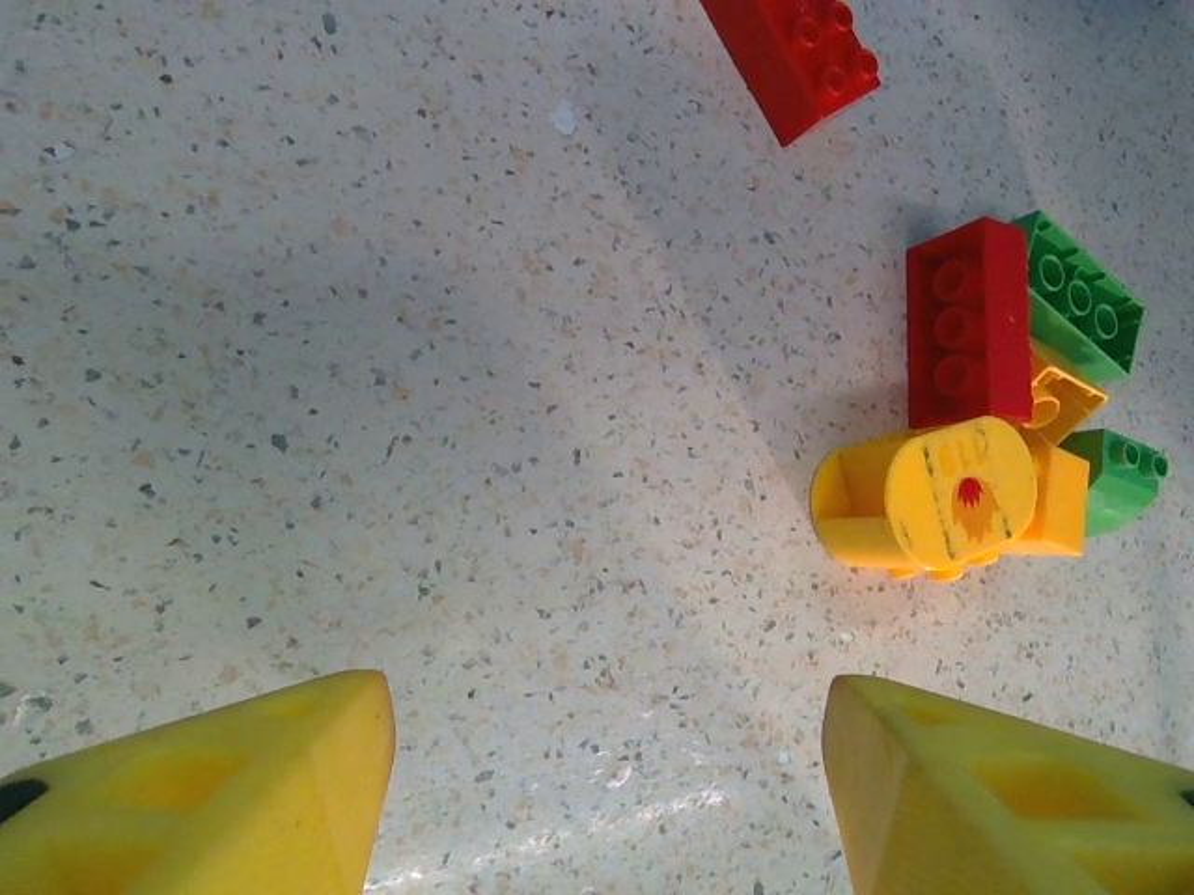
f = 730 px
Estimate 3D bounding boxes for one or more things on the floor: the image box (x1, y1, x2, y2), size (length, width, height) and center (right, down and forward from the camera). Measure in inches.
- yellow toy block: [812, 418, 1037, 580]; [2.3, 1.6, 1.3]; [3.9, 0.6, 8.7] in

